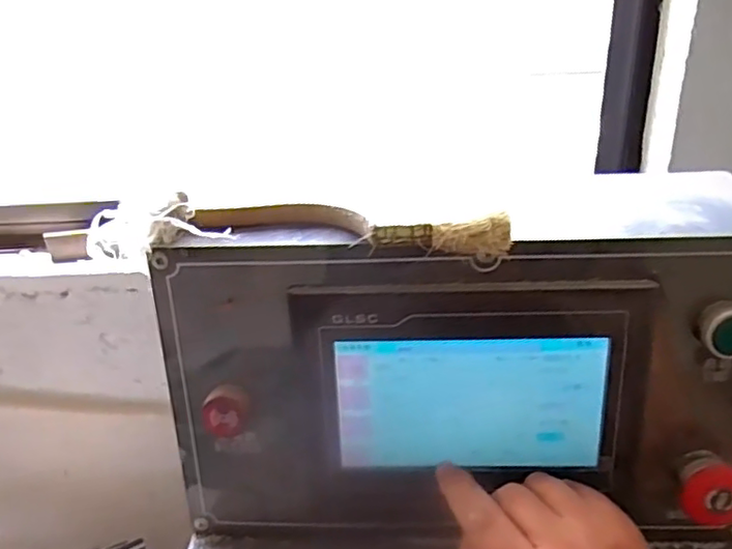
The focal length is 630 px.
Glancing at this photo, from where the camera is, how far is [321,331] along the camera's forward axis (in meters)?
0.36

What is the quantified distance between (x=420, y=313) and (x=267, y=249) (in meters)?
0.09

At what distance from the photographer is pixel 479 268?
34.8cm

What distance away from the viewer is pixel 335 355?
1.205 ft

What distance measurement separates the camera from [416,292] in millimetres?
350

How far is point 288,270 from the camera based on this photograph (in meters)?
0.35

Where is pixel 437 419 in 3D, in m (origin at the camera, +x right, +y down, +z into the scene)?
(0.043, 0.086, 0.378)

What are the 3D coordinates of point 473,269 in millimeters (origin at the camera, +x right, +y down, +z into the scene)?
(60, -2, 352)

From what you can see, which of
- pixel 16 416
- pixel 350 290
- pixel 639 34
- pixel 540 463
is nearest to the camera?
pixel 350 290

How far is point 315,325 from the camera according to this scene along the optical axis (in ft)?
1.17

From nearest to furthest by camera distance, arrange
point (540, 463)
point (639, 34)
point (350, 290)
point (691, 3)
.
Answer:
point (350, 290) < point (540, 463) < point (691, 3) < point (639, 34)

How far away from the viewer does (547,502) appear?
0.34 meters

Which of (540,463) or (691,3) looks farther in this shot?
(691,3)

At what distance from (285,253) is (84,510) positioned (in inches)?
35.08

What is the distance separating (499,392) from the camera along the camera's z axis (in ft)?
1.21

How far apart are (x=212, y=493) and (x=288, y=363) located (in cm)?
11.4

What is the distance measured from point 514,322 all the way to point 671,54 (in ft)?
1.66

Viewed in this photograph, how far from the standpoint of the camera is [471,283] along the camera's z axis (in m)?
0.35

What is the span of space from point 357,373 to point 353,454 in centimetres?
5.7

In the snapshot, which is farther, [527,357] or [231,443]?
[231,443]

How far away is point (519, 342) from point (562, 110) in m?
0.55

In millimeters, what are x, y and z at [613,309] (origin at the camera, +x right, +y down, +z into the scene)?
(135, 19, 345)

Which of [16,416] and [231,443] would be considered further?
[16,416]
